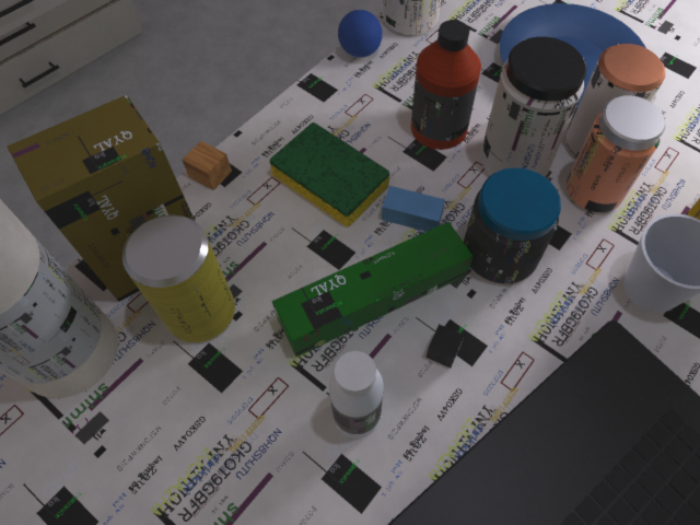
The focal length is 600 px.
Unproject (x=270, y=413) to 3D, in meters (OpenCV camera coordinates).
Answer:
(-0.070, 0.134, 0.536)

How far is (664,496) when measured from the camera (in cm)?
47.9

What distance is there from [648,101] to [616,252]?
0.153m

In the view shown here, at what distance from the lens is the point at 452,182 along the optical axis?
25.89 inches

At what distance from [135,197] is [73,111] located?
155.4 centimetres

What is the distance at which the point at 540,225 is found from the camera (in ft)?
1.687

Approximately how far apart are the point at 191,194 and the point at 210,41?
1.519 m

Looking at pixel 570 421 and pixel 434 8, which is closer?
pixel 570 421

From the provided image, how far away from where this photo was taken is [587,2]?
0.803 meters

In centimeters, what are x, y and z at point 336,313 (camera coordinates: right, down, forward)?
(-1.2, 4.6, 53.9)

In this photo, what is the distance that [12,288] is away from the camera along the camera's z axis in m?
0.414

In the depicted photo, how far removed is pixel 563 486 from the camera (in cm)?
48.7

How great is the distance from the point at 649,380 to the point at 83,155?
51.2 centimetres

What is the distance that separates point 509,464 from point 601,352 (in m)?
0.139

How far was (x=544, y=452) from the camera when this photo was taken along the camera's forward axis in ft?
1.643

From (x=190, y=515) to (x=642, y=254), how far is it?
447 mm

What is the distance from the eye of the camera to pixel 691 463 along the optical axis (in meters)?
0.491

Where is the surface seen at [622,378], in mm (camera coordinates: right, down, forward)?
(248, 106, 530)

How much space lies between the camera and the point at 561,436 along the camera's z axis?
0.507m
